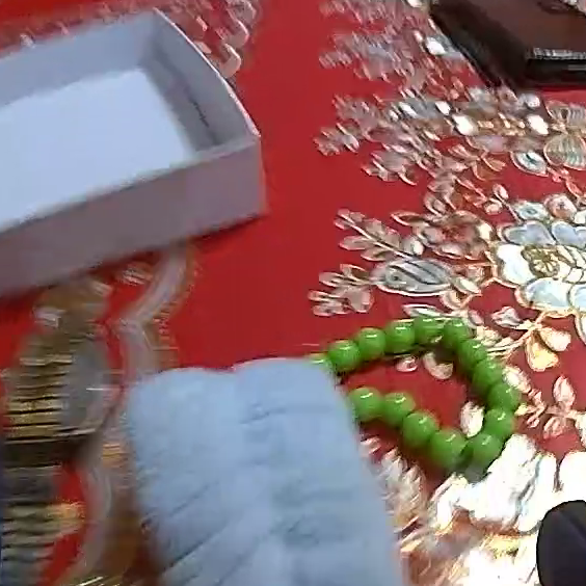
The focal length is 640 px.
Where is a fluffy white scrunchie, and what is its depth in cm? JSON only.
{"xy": [273, 522], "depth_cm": 11.6}
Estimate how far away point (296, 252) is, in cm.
23.5
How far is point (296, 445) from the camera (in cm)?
12.7
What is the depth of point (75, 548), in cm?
16.1
